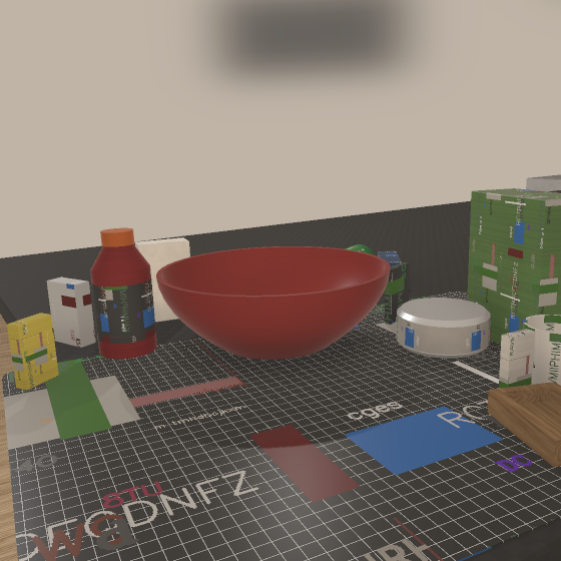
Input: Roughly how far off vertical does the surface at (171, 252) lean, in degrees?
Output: 0
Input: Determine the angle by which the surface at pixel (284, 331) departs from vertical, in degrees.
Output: 35
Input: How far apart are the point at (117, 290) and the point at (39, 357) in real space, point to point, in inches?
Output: 3.5
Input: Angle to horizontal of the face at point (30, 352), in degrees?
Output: 90
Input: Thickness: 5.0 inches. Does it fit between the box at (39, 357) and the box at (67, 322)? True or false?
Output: False.
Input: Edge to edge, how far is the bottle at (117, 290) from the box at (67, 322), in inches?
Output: 0.8
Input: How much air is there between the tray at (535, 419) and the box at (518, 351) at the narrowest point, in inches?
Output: 0.5
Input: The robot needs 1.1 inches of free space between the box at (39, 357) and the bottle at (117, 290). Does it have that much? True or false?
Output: True.
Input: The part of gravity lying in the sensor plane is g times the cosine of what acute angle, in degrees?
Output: 13
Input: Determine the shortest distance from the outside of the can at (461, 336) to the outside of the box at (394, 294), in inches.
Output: 1.2
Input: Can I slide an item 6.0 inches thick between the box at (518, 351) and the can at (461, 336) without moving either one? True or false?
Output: False.
